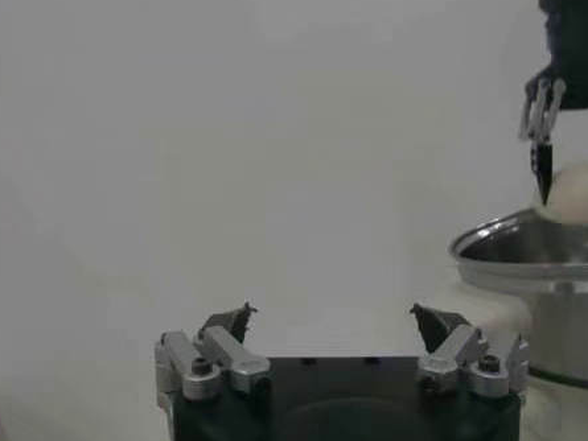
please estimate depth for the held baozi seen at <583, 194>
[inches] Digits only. 14.2
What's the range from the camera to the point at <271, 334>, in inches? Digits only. 26.4
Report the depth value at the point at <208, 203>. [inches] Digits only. 25.4
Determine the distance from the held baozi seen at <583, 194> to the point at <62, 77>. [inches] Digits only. 25.6
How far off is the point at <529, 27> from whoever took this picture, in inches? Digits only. 25.3
